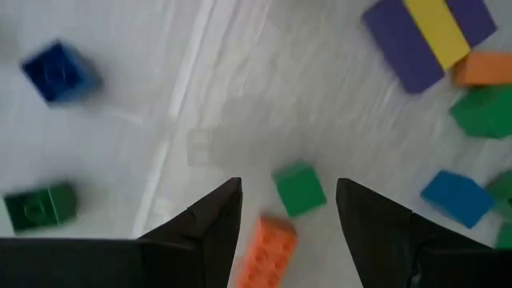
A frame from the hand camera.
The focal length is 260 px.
Query: Find the true width of the small green cube. A rough figure will do.
Result: Around 3cm.
Query: How far does the camera sit from the small green cube? A rough figure will do.
Result: Around 19cm.
Query: i need the depth for the orange block
A rough figure will do.
Result: Around 20cm.
